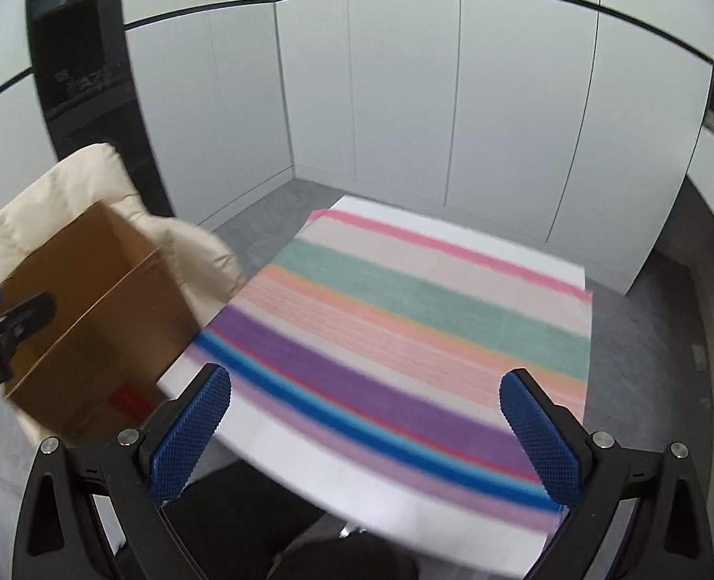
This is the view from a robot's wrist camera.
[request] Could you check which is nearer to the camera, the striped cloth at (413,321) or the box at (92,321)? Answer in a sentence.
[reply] The nearer one is the box.
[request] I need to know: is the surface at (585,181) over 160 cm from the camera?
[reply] no
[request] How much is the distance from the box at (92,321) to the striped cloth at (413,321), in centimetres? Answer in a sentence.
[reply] I'd say 42.2 cm.
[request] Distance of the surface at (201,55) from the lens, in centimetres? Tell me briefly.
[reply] Somewhere near 93.7 cm.
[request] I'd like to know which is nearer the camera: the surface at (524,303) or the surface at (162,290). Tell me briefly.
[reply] the surface at (162,290)
